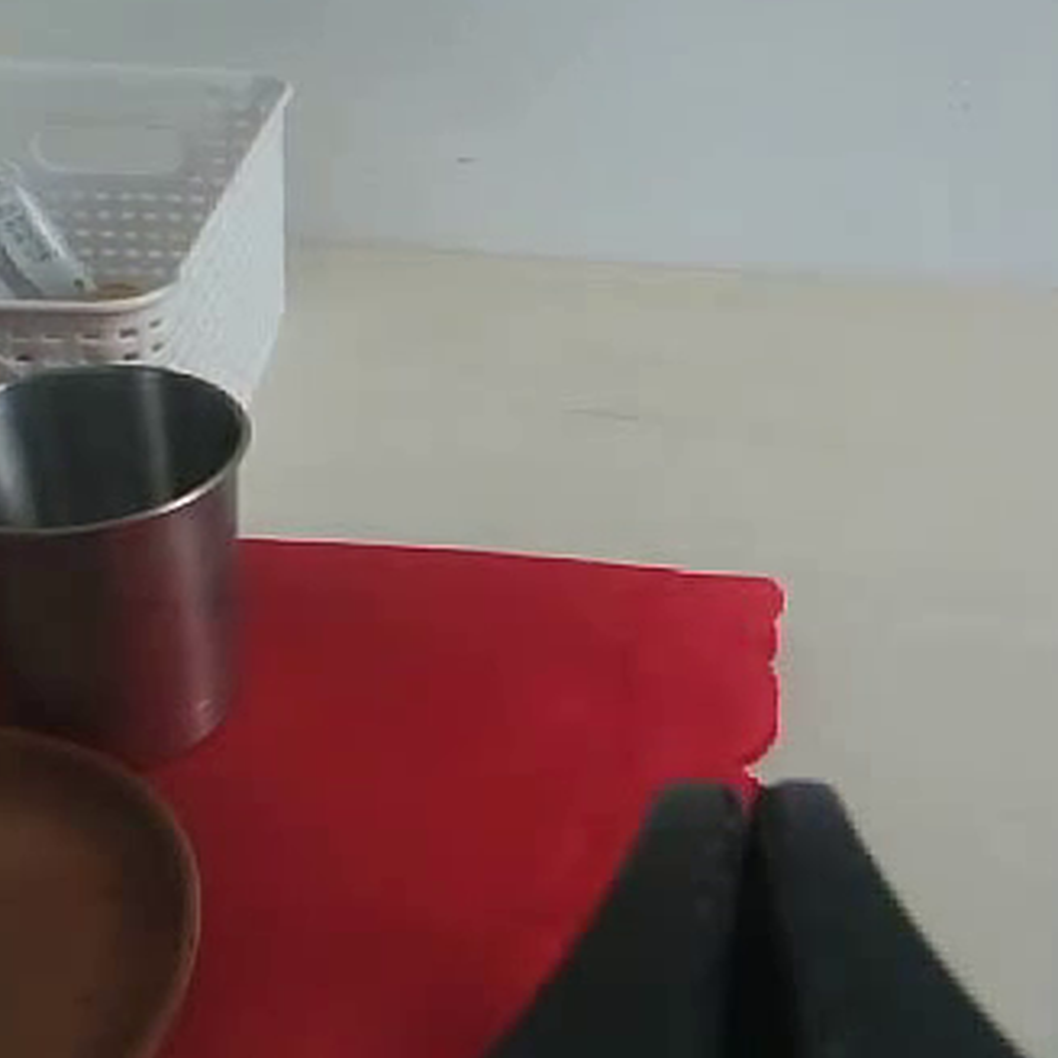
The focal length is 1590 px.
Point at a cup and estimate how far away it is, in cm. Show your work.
Position in the image: (79, 488)
Edge pixels: (60, 733), (80, 369)
Size in the image = sqrt((80 - 60)^2 + (733 - 369)^2) = 365 px
Actual size: about 9.3 cm
Distance from the camera = focal length * actual size / size in the image = 1590 * 9.3 / 365 = 40.5 cm
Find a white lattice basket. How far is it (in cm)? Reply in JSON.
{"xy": [149, 162], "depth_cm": 62.6}
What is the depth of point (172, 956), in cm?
33.4
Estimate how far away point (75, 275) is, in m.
0.527
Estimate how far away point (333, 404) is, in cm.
58.1
